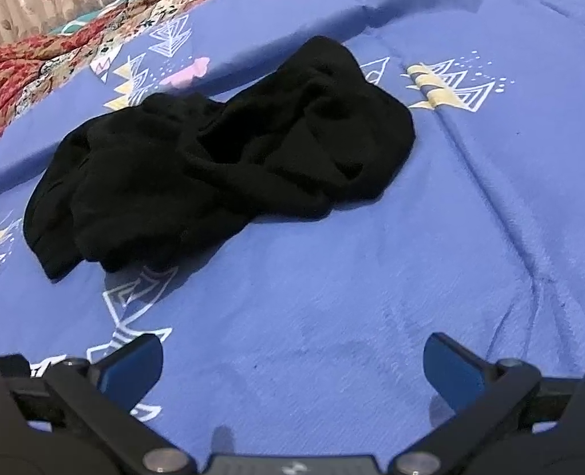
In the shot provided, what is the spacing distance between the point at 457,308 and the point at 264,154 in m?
0.198

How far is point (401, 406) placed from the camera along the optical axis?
16.9 centimetres

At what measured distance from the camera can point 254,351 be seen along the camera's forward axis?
0.221 m

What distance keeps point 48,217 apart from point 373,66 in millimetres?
386

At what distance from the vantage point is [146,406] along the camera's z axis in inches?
8.53

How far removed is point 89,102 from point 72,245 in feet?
1.245

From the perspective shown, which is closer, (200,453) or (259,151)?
(200,453)

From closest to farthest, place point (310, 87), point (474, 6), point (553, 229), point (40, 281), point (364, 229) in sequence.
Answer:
point (553, 229)
point (364, 229)
point (310, 87)
point (40, 281)
point (474, 6)

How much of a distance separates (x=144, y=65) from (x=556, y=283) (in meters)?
0.647

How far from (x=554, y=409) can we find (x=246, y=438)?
14.3cm

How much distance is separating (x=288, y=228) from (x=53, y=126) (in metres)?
0.585

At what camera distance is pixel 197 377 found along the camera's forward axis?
220 millimetres

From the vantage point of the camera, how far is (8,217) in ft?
1.838

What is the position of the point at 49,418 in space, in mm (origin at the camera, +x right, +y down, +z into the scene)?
(-52, 39, 76)

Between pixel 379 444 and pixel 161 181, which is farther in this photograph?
pixel 161 181

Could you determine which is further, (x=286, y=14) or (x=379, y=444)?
(x=286, y=14)

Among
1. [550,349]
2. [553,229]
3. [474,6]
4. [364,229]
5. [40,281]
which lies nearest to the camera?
[550,349]

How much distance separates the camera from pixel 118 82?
63.0 cm

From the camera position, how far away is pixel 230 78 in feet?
1.850

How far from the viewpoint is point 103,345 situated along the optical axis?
27.1 cm

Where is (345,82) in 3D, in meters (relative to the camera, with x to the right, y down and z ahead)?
(0.041, -0.120, 0.316)

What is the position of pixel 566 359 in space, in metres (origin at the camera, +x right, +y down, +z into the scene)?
(0.117, 0.052, 0.150)

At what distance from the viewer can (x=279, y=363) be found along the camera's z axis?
209mm
